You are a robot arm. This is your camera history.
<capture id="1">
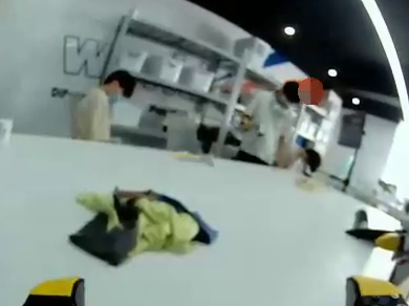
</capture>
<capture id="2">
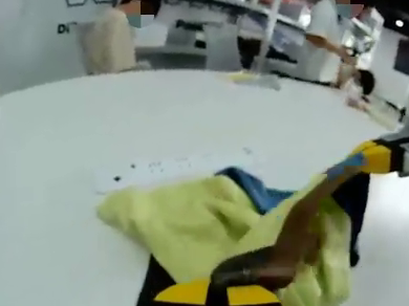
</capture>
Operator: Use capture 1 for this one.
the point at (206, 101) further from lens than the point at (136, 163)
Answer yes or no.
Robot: yes
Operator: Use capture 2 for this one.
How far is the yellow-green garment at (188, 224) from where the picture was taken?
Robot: Estimated at 0.23 m.
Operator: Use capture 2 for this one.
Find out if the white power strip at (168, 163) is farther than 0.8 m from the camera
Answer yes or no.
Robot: no
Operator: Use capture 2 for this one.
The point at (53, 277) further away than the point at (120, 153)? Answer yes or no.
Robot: no
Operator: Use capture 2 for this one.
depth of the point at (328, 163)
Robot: Around 0.43 m.
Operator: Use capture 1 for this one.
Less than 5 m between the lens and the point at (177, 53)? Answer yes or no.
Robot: yes
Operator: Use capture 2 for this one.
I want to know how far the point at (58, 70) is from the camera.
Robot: I'd say 1.87 m.
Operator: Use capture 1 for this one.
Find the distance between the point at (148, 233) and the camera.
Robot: I'd estimate 0.38 m.
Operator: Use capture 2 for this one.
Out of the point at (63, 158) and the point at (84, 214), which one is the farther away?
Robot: the point at (63, 158)
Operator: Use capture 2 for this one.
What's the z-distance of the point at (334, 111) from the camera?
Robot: 0.83 m, roughly.
